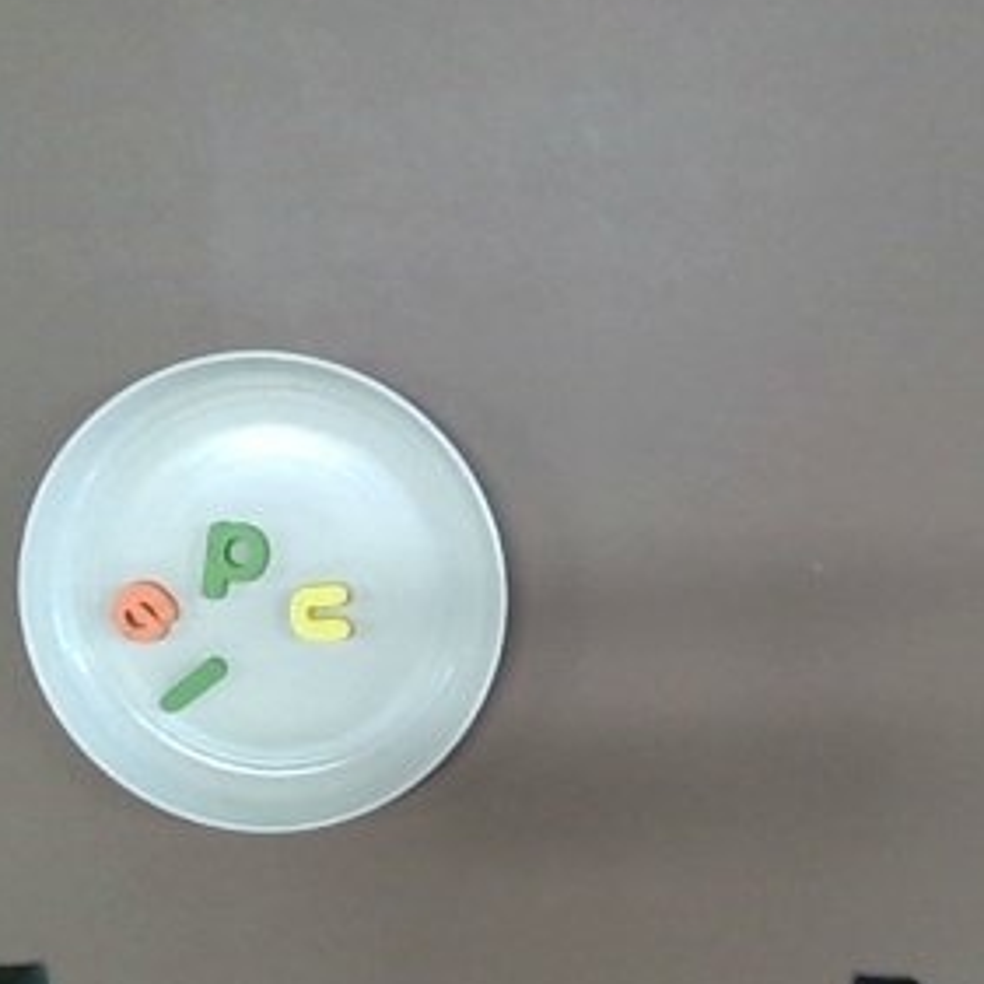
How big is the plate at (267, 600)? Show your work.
Physical size ≈ 19.8 cm
Edge pixels: (19, 591), (506, 591)
Size in pixels = 506 − 19 = 487 px
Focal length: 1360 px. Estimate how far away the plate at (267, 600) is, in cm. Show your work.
Depth = focal length × physical size ÷ size in pixels = 1360 × 19.8 ÷ 487 = 55.3 cm
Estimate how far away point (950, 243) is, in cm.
55.4
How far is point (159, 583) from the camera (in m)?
0.568
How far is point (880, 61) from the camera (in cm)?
54.5
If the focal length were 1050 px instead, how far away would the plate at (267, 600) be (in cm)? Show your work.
Depth = focal length × physical size ÷ size in pixels = 1050 × 19.8 ÷ 487 = 42.7 cm
